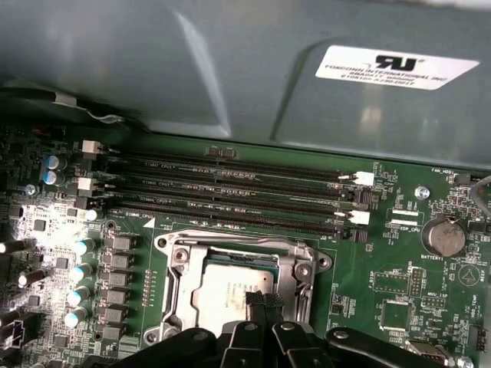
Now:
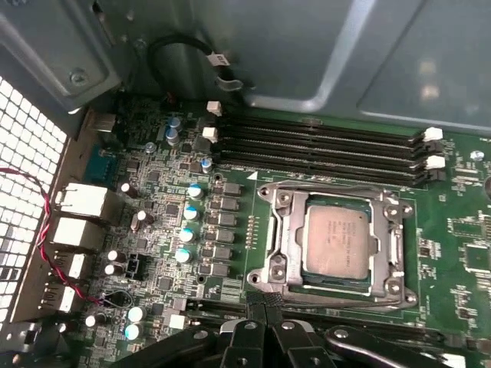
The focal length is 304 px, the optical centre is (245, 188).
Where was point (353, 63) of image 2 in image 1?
[238, 116]
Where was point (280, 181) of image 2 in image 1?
[180, 230]
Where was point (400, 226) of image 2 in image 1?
[311, 286]
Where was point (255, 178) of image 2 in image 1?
[152, 226]
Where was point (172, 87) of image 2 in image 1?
[43, 116]
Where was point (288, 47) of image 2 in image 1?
[148, 96]
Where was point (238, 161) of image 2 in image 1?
[131, 207]
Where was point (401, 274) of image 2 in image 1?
hidden
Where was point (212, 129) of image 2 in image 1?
[88, 181]
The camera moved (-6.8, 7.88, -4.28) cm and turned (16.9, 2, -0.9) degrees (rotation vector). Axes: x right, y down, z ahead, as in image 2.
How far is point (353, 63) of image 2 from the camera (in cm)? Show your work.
Same point in image 1: (238, 116)
Lens distortion: small
Corrected for the turn = (238, 116) rotated by (-16.9, -2, 0.9) degrees = (228, 207)
Disparity in y = 207 − 63 = 144 px
Pixels from centre = 207 − 188 = 19 px
Depth = (focal length × move down − pixels from centre × move ahead) ÷ disparity = (304 × 7.88 − 19 × (-4.28)) ÷ 144 = (2395.52 − (-81.32)) ÷ 144 = 2476.84 ÷ 144 = 17.2 cm
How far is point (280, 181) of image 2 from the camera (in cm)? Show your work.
Same point in image 1: (180, 230)
Lens distortion: small
Corrected for the turn = (180, 230) rotated by (-16.9, -2, 0.9) degrees = (161, 328)
Disparity in y = 328 − 181 = 147 px
Pixels from centre = 328 − 188 = 140 px
Depth = (focal length × move down − pixels from centre × move ahead) ÷ disparity = (304 × 7.88 − 140 × (-4.28)) ÷ 147 = (2395.52 − (-599.2)) ÷ 147 = 2994.72 ÷ 147 = 20.4 cm
